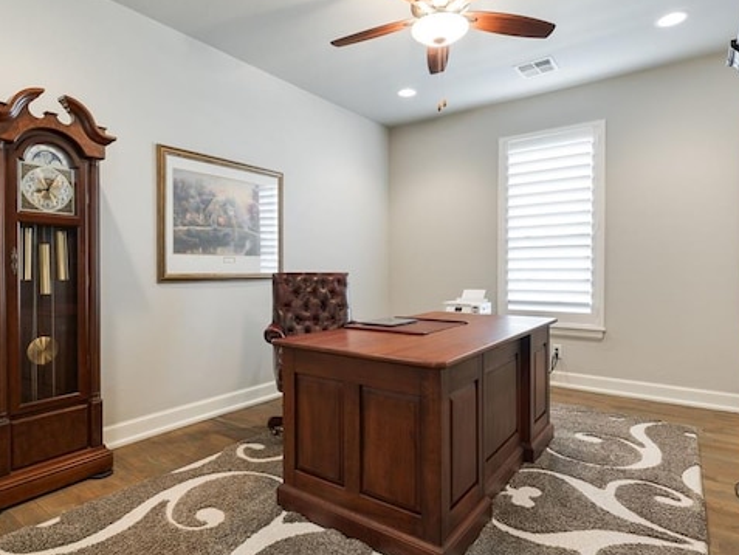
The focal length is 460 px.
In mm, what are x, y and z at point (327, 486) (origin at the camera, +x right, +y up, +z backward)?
(-177, -875, -1960)

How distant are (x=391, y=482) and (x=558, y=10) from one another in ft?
9.56

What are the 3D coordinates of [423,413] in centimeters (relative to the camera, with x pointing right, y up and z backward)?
(19, -49, -168)

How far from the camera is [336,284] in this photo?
3.51m

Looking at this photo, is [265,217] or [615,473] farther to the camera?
[265,217]

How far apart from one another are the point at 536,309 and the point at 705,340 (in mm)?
1268

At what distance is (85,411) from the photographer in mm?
2441

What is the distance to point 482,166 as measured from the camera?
15.3 ft

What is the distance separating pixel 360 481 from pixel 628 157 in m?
3.52

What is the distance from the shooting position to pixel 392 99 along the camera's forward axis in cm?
444

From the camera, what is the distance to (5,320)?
2.12 meters

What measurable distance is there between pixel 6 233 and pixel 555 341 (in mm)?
4073

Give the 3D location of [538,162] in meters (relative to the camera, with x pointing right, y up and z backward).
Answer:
(1.56, 1.07, -4.32)

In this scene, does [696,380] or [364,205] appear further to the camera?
[364,205]

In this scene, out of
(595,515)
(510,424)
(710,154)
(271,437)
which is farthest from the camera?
(710,154)

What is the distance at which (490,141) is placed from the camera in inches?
181

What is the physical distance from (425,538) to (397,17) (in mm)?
2911

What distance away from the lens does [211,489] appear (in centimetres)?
227

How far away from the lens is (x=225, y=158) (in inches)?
138

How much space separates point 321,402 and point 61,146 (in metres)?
1.85

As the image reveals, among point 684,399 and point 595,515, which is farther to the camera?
point 684,399

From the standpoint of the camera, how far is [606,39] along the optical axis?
10.8ft

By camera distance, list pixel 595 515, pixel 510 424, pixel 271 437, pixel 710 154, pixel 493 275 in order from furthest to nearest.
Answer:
pixel 493 275 → pixel 710 154 → pixel 271 437 → pixel 510 424 → pixel 595 515
